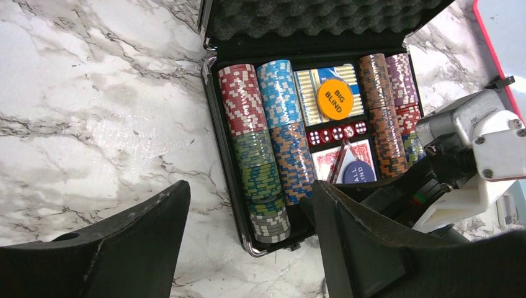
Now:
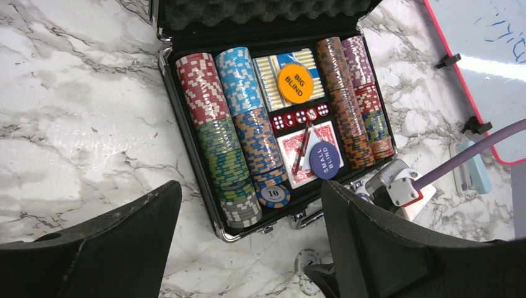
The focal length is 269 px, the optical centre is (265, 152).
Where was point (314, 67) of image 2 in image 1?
[355, 84]
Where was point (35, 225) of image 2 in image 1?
[74, 220]
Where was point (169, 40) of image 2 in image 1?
[214, 49]
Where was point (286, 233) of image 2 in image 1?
[312, 251]
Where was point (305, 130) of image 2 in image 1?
[341, 147]
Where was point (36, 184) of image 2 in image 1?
[79, 180]
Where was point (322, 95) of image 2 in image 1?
[361, 112]
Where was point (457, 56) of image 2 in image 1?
[510, 78]
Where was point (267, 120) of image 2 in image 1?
[304, 135]
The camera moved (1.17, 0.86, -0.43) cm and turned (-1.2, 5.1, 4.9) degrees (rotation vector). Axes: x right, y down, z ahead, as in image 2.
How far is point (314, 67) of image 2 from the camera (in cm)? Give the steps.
Match in image 1: (355, 84)
Lens distortion: small
With the camera's turn undone = (355, 84) rotated by (1.2, -5.1, -4.9) degrees = (323, 73)
Parallax in x = 323 - 314 = 9 px, too small to triangulate
Depth by eye ≈ 35.3 cm
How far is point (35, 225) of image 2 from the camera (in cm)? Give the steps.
Match in image 1: (74, 220)
Lens distortion: small
With the camera's turn undone = (74, 220) rotated by (1.2, -5.1, -4.9) degrees = (44, 237)
Parallax in y = 237 - 225 = 12 px
Pixels from centre = 237 - 152 = 85 px
Depth = (focal length * move down - pixels from centre * move ahead) / parallax = (269 * 0.86 - 85 * (-0.43)) / 12 = (231.34 - (-36.55)) / 12 = 267.89 / 12 = 22.3 cm
